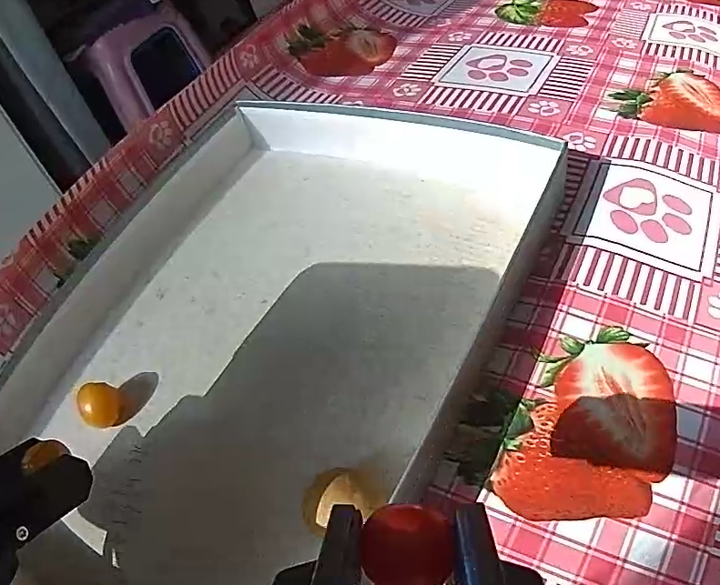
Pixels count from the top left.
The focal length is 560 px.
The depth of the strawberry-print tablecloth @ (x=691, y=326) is 20cm.
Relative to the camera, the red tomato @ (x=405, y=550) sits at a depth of 11cm.
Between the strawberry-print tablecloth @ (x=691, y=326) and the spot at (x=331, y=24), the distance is 36cm.
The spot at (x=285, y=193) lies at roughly 31cm from the camera.
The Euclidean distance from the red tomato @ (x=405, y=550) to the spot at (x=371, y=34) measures 42cm.
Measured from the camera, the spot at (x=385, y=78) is 38cm away.
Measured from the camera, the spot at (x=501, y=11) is 43cm away.
